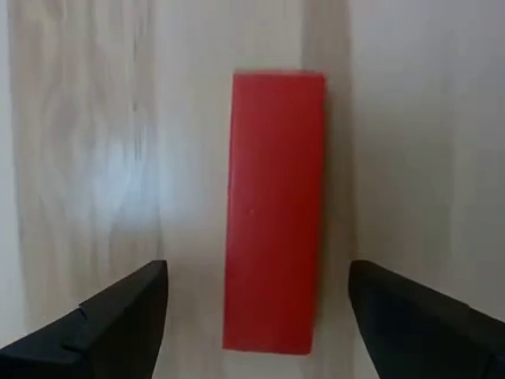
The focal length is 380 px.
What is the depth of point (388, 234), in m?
0.115
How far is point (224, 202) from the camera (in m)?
0.116
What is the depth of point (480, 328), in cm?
6.7
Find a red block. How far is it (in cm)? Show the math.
Pixel: (278, 98)
Endpoints: (269, 351), (279, 74)
Span in the image = √((279 − 269)² + (351 − 74)²) = 277 px
Actual span ≈ 7.5 cm
Depth = focal length × actual span / span in the image = 380 × 7.5 / 277 = 10.3 cm
